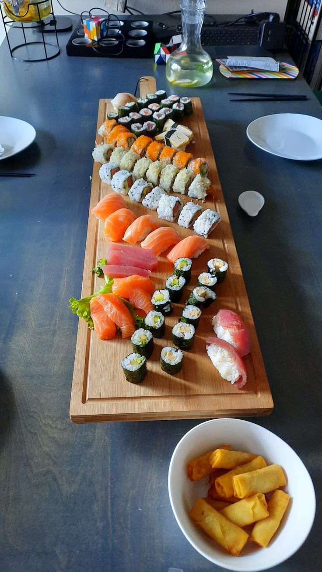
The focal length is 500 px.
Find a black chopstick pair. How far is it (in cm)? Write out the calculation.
Location: (267, 97)
Opposite edges: (228, 94), (307, 98)
Apparent span = √((307 − 228)² + (98 − 94)²) = 79 px
True span ≈ 20.0 cm
Distance = focal length × true span ÷ apparent span = 500 × 20.0 ÷ 79 = 126.6 cm
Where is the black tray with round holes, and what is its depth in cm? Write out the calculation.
Location: (115, 39)
Opposite edges: (65, 46), (154, 36)
Apparent span = √((154 − 65)² + (46 − 36)²) = 90 px
True span ≈ 25.5 cm
Distance = focal length × true span ÷ apparent span = 500 × 25.5 ÷ 90 = 141.7 cm
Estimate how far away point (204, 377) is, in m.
0.717
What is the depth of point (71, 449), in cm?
67.6
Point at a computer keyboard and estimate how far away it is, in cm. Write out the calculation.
Location: (229, 35)
Opposite edges: (201, 35), (258, 35)
Apparent span = 258 − 201 = 57 px
True span ≈ 16.6 cm
Distance = focal length × true span ÷ apparent span = 500 × 16.6 ÷ 57 = 145.6 cm
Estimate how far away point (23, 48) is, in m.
1.496
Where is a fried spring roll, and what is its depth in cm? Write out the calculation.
Location: (218, 527)
Opposite edges: (193, 505), (242, 547)
Apparent span = √((242 − 193)² + (547 − 505)²) = 65 px
True span ≈ 7.5 cm
Distance = focal length × true span ÷ apparent span = 500 × 7.5 ÷ 65 = 57.7 cm
